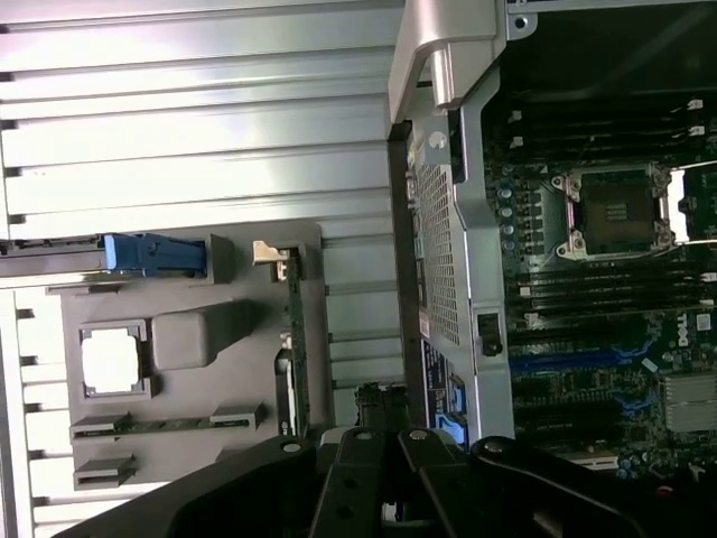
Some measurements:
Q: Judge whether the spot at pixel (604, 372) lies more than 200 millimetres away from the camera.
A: yes
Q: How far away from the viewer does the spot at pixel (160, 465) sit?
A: Looks like 36.5 centimetres.
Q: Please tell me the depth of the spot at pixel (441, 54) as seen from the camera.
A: The camera is 21.1 centimetres from the spot at pixel (441, 54).
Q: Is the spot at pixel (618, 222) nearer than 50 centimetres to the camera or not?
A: yes
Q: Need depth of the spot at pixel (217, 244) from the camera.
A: The depth is 33.9 centimetres.
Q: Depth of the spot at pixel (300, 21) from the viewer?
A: The camera is 36.8 centimetres from the spot at pixel (300, 21).
